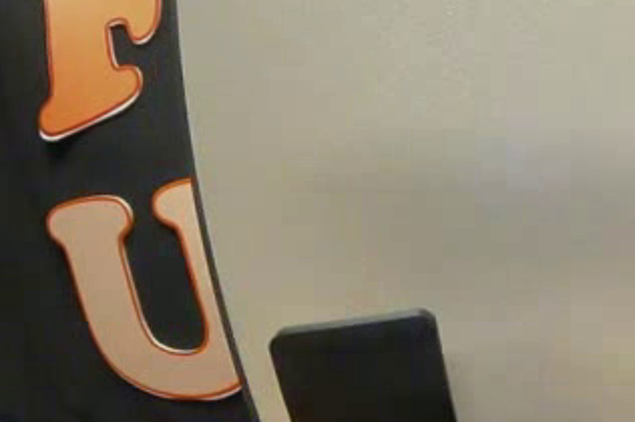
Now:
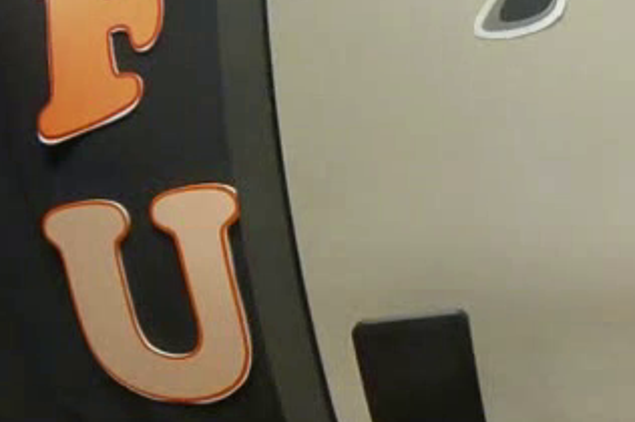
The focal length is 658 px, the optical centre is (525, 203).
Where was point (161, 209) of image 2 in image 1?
[164, 203]
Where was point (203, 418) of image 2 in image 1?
[212, 415]
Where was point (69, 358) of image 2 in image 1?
[76, 357]
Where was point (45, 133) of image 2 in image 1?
[46, 130]
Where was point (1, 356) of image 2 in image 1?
[8, 358]
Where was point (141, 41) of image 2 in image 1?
[140, 33]
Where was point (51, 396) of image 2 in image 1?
[59, 398]
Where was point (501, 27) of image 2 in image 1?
out of view
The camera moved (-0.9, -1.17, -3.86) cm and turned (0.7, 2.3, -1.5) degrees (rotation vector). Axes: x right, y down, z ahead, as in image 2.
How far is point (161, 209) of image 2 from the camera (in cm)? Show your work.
Same point in image 1: (164, 203)
Lens distortion: too large to triangulate
Depth by eye: about 66.6 cm
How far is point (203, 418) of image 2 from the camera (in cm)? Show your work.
Same point in image 1: (212, 415)
Lens distortion: too large to triangulate
Depth by eye: about 69.6 cm
